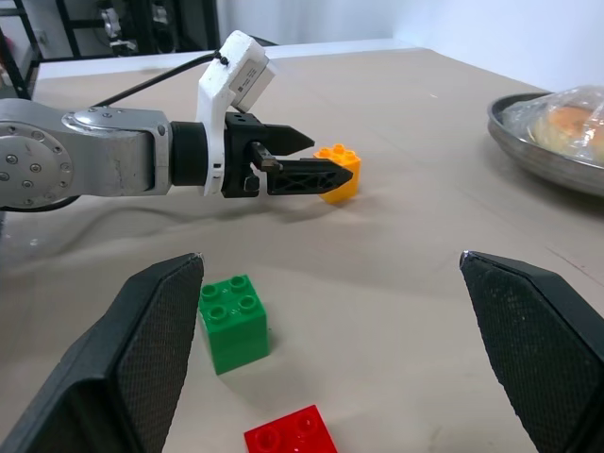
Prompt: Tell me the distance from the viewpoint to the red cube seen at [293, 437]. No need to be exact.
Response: I'd estimate 14 centimeters.

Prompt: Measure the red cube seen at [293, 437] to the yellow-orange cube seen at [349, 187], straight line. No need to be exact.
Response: About 22 centimeters, straight-line.

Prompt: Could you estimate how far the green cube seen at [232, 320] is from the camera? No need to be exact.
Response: It's about 18 centimeters away.

